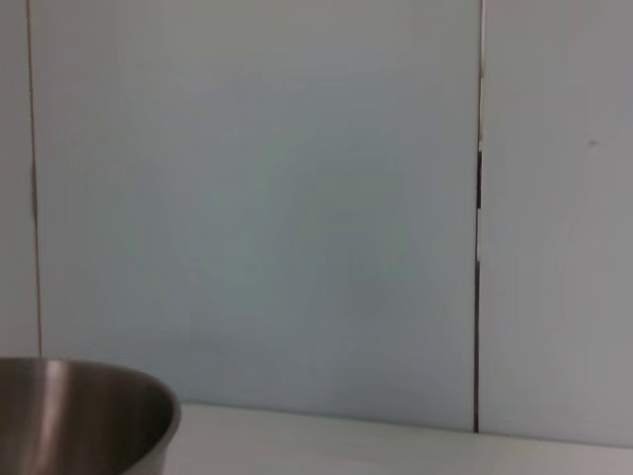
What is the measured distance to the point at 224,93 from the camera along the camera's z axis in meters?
0.507

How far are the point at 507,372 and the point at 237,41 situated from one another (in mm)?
342

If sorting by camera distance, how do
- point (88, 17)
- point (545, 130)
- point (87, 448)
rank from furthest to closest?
1. point (88, 17)
2. point (545, 130)
3. point (87, 448)

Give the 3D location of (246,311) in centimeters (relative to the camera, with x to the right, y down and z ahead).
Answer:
(-6.6, 6.3, 52.0)

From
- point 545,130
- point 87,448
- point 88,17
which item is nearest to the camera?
point 87,448

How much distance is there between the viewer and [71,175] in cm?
55.9

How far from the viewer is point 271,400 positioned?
519 mm

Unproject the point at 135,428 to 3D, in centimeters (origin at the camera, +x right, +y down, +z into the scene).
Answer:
(-8.8, 8.9, 28.3)

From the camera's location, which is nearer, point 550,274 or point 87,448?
point 87,448

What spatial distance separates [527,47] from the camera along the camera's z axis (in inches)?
17.10

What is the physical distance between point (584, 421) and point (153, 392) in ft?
1.065

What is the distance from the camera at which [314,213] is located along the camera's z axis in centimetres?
49.5

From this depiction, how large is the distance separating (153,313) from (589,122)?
393mm

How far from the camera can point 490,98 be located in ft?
1.462

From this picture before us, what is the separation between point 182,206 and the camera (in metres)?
0.530

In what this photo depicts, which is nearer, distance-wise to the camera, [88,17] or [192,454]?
[192,454]

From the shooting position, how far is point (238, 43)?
0.498m

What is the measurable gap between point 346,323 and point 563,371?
0.168 meters

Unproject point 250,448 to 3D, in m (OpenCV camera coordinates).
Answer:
(-0.054, 0.156, 0.447)

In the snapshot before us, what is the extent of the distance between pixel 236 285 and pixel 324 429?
14.2 cm

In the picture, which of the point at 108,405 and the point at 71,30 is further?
the point at 71,30

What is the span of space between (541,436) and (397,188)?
8.57 inches

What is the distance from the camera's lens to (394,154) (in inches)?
18.51
